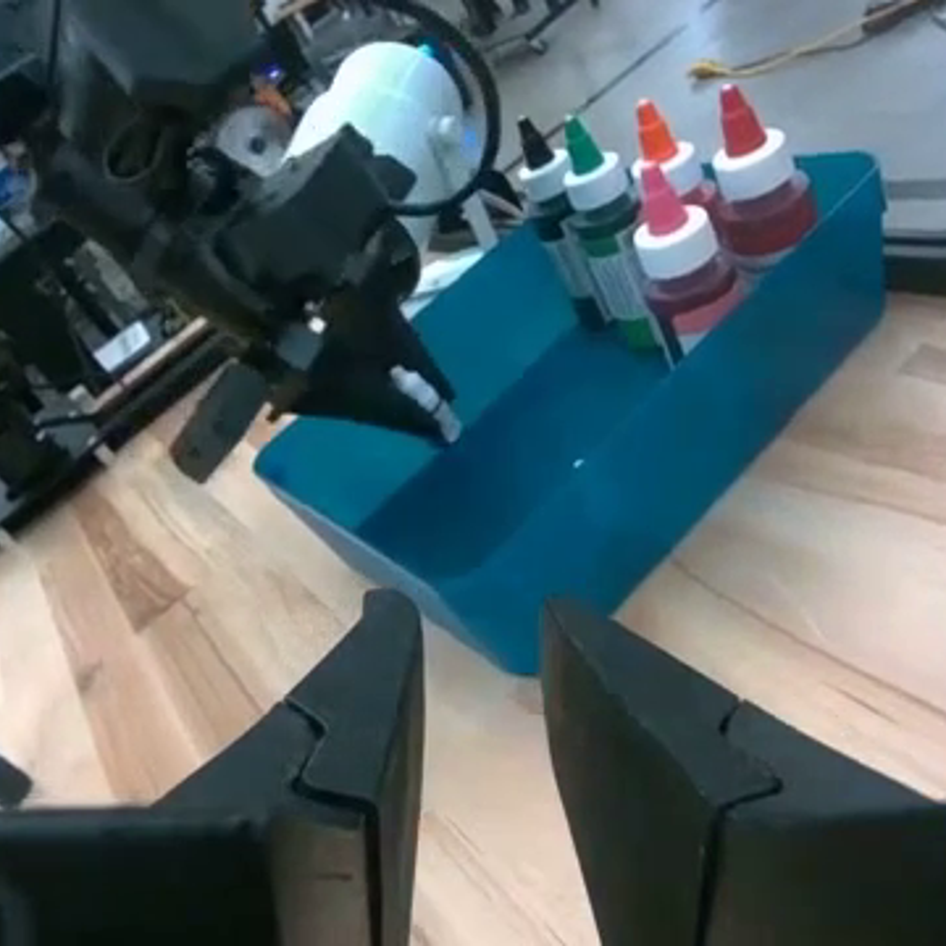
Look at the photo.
As viewed by the camera, the small bottle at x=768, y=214 sits, relative to the gripper fingers, on the right.
Answer: to be horizontally centred in the photo, the red nozzle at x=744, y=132 moves left.
Gripper direction (vertical, image) to get away from the small bottle: down.
